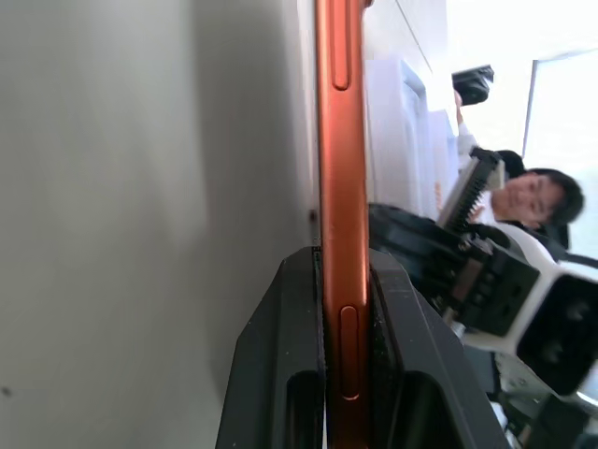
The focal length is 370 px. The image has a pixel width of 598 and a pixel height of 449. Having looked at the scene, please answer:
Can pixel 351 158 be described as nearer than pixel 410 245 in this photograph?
Yes

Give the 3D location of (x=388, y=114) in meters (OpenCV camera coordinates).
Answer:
(0.054, -0.069, 0.224)

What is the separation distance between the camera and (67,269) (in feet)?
0.218

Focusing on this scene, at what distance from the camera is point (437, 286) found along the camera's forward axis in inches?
6.55

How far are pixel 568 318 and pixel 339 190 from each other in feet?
0.400

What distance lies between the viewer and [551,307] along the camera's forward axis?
14.3 centimetres

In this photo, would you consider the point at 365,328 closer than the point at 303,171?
Yes

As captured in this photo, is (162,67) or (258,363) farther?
(162,67)

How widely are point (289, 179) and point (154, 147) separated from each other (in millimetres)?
59

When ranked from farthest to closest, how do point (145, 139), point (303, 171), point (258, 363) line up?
point (303, 171) > point (145, 139) > point (258, 363)

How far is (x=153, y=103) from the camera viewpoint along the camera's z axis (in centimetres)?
8.4

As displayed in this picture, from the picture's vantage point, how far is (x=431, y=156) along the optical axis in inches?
13.53

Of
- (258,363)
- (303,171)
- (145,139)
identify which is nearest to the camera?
(258,363)

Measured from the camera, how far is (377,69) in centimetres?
21.8

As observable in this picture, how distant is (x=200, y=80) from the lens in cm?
9.8

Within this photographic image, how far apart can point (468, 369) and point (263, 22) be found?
11.9 centimetres

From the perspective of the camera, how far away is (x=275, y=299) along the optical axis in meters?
0.073

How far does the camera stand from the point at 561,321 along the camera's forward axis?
0.457 ft

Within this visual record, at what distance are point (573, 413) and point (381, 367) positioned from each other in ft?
0.473

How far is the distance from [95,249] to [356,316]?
51mm

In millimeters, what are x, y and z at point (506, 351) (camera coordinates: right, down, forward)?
(88, 52, 155)

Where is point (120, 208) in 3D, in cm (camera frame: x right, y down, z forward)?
(-3.7, -0.4, 7.6)

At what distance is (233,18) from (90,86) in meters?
0.057
